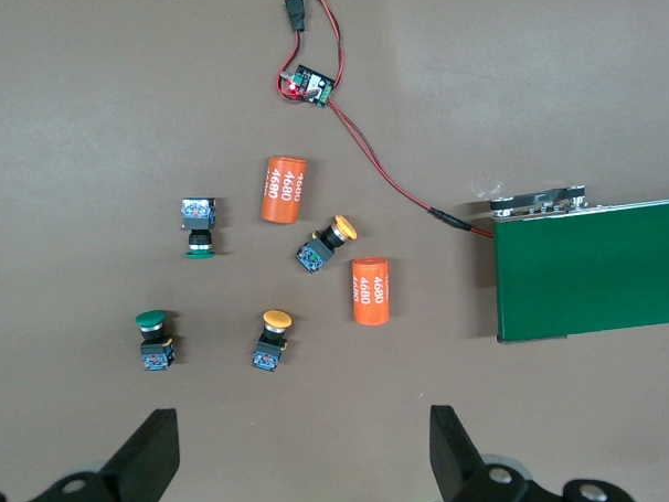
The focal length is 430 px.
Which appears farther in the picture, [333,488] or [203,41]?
[333,488]

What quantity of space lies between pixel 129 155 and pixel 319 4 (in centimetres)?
30.4

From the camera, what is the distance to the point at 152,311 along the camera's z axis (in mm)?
591

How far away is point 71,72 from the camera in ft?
1.75

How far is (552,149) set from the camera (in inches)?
21.30

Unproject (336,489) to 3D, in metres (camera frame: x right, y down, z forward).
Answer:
(0.003, 0.369, 0.653)

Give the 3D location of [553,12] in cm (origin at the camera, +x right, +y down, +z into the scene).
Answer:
(26.0, -28.3, 50.7)

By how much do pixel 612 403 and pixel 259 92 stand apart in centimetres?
65.3

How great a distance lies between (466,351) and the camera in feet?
1.97

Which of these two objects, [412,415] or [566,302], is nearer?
[566,302]

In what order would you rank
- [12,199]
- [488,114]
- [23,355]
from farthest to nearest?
[23,355], [12,199], [488,114]

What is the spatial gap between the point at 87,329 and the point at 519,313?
586mm

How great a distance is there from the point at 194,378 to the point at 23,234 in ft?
1.01

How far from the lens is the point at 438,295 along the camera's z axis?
58.6 cm

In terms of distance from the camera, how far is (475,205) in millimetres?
559

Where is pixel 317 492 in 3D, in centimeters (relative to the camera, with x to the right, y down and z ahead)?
(-2.7, 37.5, 65.5)

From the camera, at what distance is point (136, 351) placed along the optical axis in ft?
2.01

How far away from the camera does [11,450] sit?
2.130 ft

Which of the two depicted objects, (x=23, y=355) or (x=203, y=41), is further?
(x=23, y=355)

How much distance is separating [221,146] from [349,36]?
20.8 cm

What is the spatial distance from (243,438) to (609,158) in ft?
2.10

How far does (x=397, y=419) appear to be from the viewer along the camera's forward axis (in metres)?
0.63

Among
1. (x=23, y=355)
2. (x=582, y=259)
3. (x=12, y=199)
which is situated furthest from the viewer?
(x=23, y=355)
